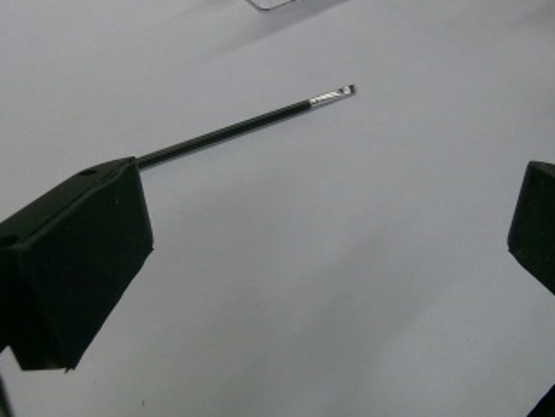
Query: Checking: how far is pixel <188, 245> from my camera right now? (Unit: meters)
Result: 0.188 meters
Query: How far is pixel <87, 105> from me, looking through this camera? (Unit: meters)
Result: 0.246 meters
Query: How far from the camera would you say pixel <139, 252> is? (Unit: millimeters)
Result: 90 millimeters
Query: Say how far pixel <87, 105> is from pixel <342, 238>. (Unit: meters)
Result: 0.182 meters
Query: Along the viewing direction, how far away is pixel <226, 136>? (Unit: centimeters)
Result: 22.7 centimeters
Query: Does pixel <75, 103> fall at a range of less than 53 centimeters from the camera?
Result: Yes
